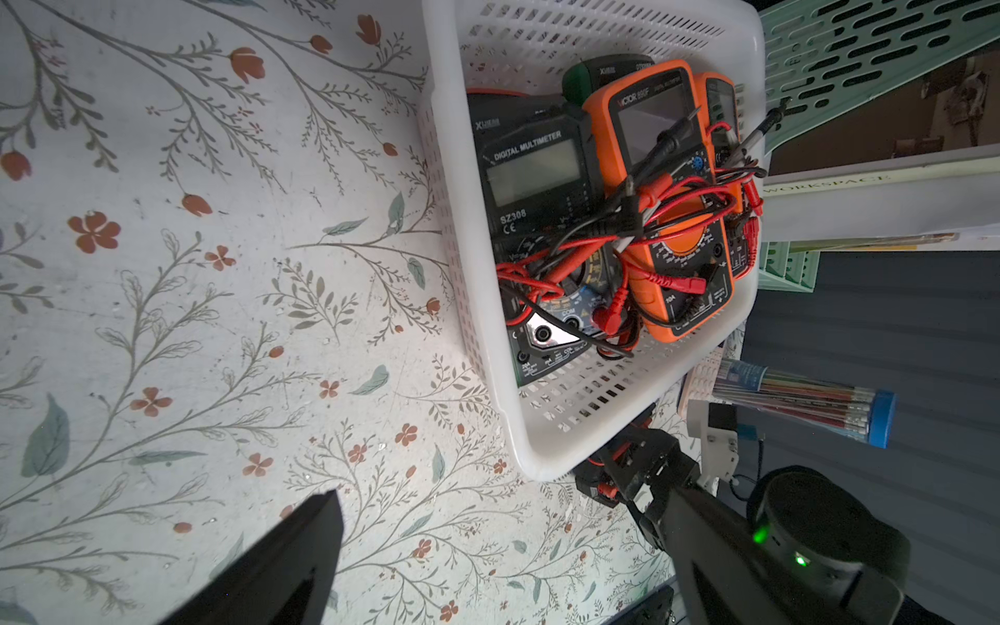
- what's the side-to-side gap from the fingers to the matt orange plastic multimeter at (651, 98)
(in cm) Tell me briefly.
- Looks like 9.8 cm to the right.
- How far does the hand have to reach forward to get level with the matt orange plastic multimeter at (651, 98) (cm)? Tell me briefly.
- 19.6 cm ahead.
- Tell me how far the end effector's fingertips are from the white perforated basket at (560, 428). (in cm) Tell me briefly.
- roughly 15.8 cm
- Along the gripper's own up/down axis, how far is the matt orange plastic multimeter at (651, 98) from the gripper's pointing line (cm)? Tell me briefly.
- Nudge it 10.1 cm up.
